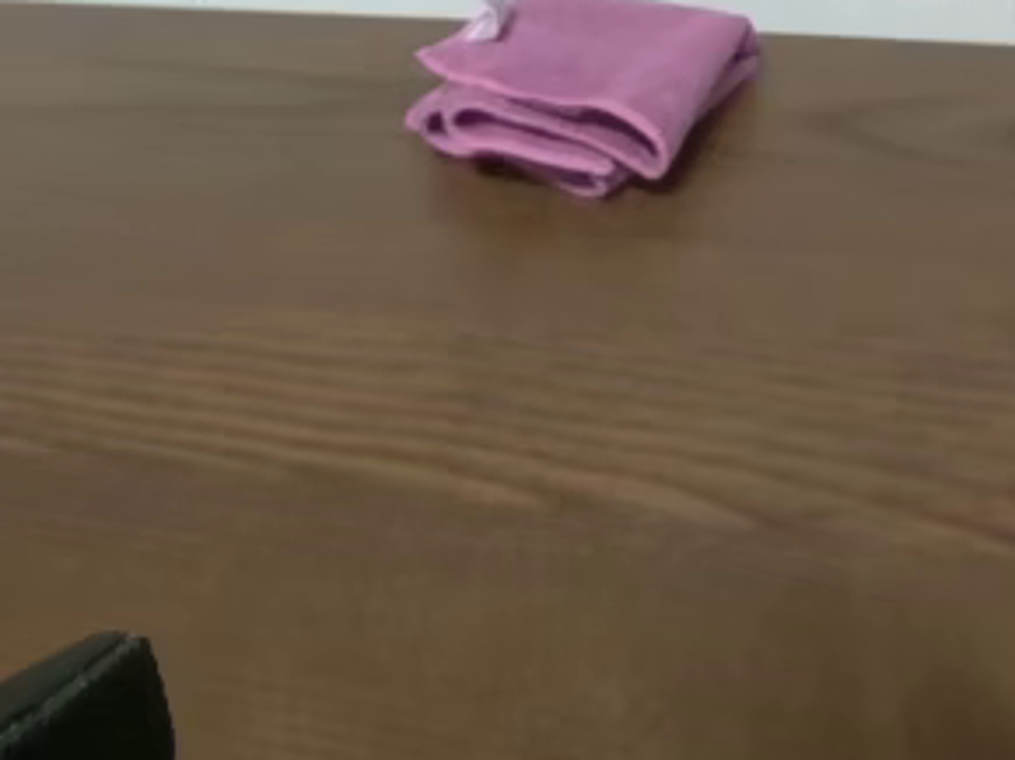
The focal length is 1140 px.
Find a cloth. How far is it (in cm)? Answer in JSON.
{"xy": [575, 96], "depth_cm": 45.4}
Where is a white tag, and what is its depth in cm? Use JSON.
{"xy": [488, 26], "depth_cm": 50.0}
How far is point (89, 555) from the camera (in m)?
0.318
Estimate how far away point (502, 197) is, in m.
0.475
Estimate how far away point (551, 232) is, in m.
0.451
